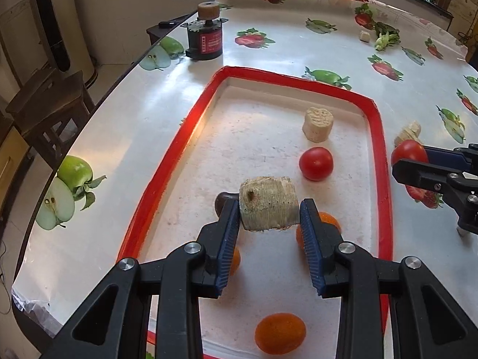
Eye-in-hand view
Question: To bring the red tomato @ column 315, row 163 to the red label, should the robot move it toward the left or the right side of the image?
Answer: left

Question: How must the red label @ column 211, row 39 translate in the camera frame (left/right, up/down, forward/back) to arrive where the beige chunk @ column 268, row 203 is?
Answer: right: 8.8 centimeters, down: 19.4 centimeters, back: 20.5 centimeters

Question: To drag the red label across to the red tomato @ column 315, row 163, does it go up or down in the image?
Answer: down

Question: In comparison to the red tomato @ column 315, row 163, how is the beige chunk placed relative to the camera: closer or farther?
Answer: closer

